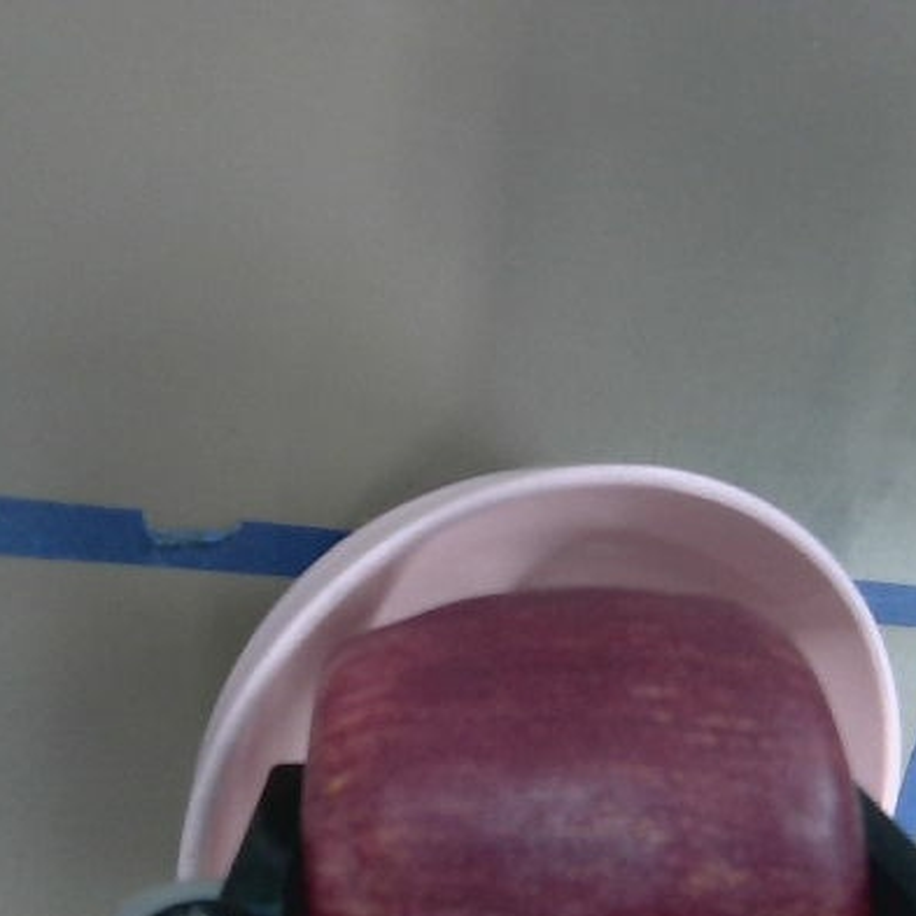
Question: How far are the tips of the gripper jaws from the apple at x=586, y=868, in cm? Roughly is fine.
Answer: Around 4 centimeters to the apple at x=586, y=868.

